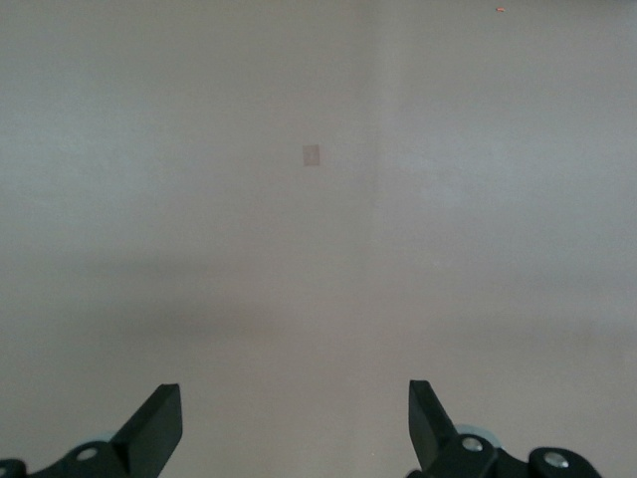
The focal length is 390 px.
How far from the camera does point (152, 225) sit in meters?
0.56

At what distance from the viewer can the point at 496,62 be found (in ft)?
1.82

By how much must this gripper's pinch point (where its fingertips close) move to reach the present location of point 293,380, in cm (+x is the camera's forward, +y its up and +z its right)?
(42.7, -14.9, -3.3)

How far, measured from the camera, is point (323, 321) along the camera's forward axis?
58.3cm

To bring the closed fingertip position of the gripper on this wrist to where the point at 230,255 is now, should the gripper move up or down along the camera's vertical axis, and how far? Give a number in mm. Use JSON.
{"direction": "up", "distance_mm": 44}

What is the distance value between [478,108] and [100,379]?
0.69 m

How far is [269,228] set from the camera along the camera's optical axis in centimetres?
56.6

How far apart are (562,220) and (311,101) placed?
1.374 feet

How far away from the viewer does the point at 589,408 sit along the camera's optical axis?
613 mm

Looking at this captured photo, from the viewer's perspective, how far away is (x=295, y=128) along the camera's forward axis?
0.55m

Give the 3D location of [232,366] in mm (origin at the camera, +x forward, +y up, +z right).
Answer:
(585, -188, -136)

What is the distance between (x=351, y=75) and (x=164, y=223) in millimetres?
344

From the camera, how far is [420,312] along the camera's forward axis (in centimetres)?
58.8

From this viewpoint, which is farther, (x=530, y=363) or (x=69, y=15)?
(x=530, y=363)

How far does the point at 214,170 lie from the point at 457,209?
36.1cm

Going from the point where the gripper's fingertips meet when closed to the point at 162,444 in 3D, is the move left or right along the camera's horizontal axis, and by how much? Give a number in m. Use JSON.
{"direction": "left", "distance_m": 0.046}

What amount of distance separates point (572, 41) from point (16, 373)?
37.66 inches

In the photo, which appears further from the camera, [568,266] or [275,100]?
[568,266]

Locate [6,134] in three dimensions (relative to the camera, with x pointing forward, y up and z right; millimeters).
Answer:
(539, 153, -444)

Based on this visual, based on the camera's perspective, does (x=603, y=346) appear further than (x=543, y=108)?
Yes

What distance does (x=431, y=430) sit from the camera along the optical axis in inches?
4.62

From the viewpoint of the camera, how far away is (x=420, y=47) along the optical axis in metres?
0.55

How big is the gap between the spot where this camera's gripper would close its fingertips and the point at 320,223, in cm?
41.4

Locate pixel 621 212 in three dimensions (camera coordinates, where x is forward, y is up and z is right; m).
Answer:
(0.584, 0.047, 0.459)

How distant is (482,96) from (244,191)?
373mm
